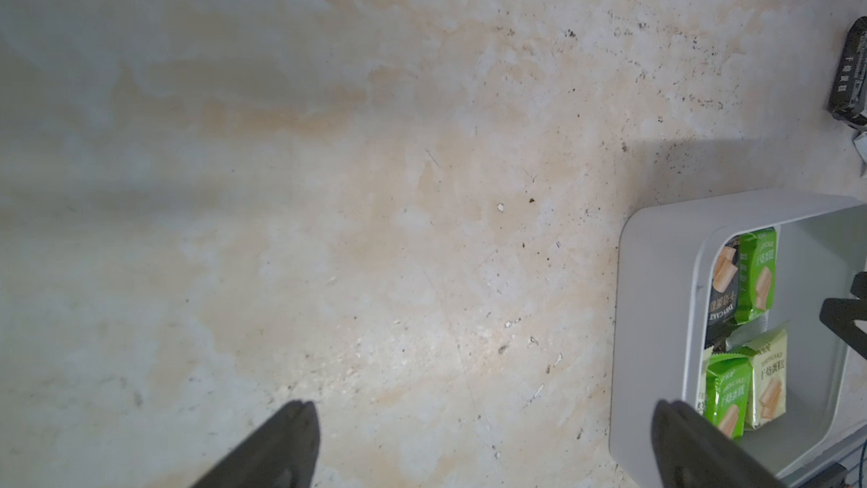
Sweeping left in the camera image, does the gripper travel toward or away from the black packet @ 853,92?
Away from.
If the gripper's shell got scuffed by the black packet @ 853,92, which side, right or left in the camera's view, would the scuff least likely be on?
Left.
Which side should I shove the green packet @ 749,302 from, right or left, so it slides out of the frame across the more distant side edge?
Right.
